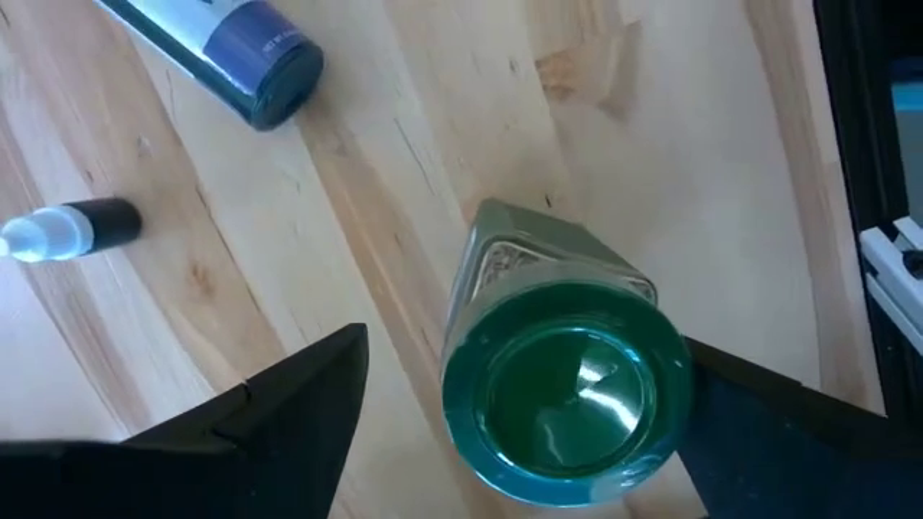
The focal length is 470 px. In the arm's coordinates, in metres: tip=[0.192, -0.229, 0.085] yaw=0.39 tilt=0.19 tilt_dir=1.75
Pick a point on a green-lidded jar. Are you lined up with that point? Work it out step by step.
Green-lidded jar: pixel (567, 392)
Going straight down, the gripper lands at: (508, 346)
Offset right in the image ≈ 0.005 m
Offset up in the image ≈ 0.002 m
Image right, in the arm's axes = (cos(yaw), sin(yaw)) = (cos(0.39), sin(0.39)) = (0.925, 0.380)
Image up, in the arm's axes = (-sin(yaw), cos(yaw)) = (-0.380, 0.925)
Move = offset right * image right + offset up * image up = 0.005 * (0.925, 0.380) + 0.002 * (-0.380, 0.925) = (0.004, 0.004) m
Goal = tip + move = (0.192, -0.229) + (0.004, 0.004) = (0.196, -0.225) m
Length of the move = sqrt(0.004^2 + 0.004^2) = 0.006 m
Lined up (within 0.02 m)? 0.006 < 0.02, so yes
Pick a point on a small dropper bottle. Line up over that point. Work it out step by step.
Small dropper bottle: pixel (65, 229)
Going straight down, the gripper lands at: (508, 346)
Offset right in the image ≈ -0.143 m
Offset up in the image ≈ 0.024 m
Image right, in the arm's axes = (cos(yaw), sin(yaw)) = (cos(0.39), sin(0.39)) = (0.925, 0.380)
Image up, in the arm's axes = (-sin(yaw), cos(yaw)) = (-0.380, 0.925)
Move = offset right * image right + offset up * image up = -0.143 * (0.925, 0.380) + 0.024 * (-0.380, 0.925) = (-0.141, -0.032) m
Goal = tip + move = (0.192, -0.229) + (-0.141, -0.032) = (0.051, -0.261) m
Length of the move = sqrt((-0.141)^2 + (-0.032)^2) = 0.145 m
Lined up already (within 0.02 m)? 0.145 >= 0.02, so no
